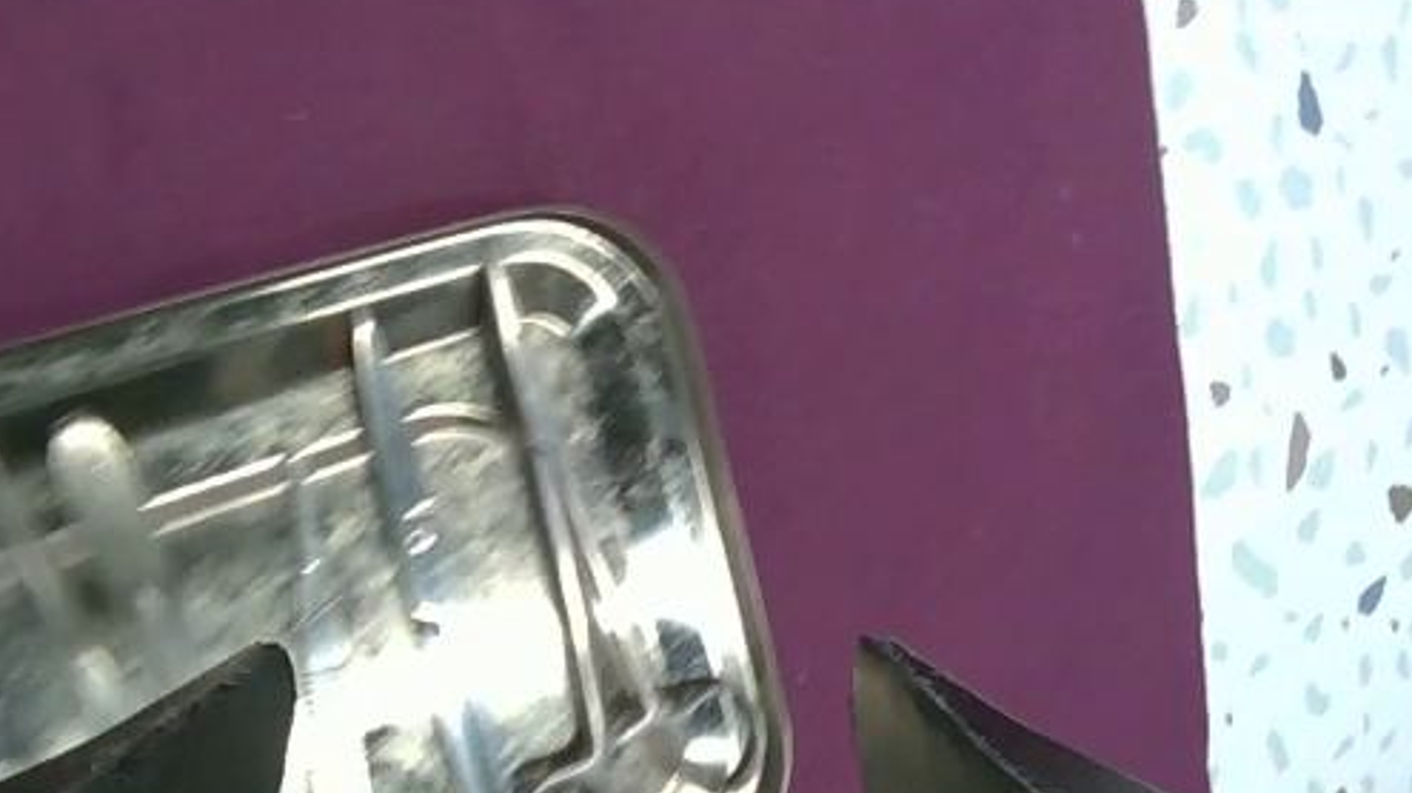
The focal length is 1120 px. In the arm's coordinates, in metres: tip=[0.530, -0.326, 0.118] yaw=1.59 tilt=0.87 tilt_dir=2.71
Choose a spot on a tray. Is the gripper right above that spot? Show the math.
Tray: pixel (423, 463)
Where the gripper would land: (389, 557)
Gap right in the picture ≈ 0.007 m
Gap up in the picture ≈ 0.019 m
Picture right, in the arm's axes = (cos(yaw), sin(yaw)) = (cos(1.59), sin(1.59)) = (-0.019, 1.000)
Picture up, in the arm's axes = (-sin(yaw), cos(yaw)) = (-1.000, -0.019)
Move = gap right × picture right + gap up × picture up = 0.007 × (-0.019, 1.000) + 0.019 × (-1.000, -0.019) = (-0.019, 0.007) m
New position = tip + move = (0.530, -0.326) + (-0.019, 0.007) = (0.511, -0.319) m
Length of the move = √((-0.019)² + 0.007²) = 0.02025 m
Lined up (within 0.02 m)? 0.02025 ≥ 0.02, so no
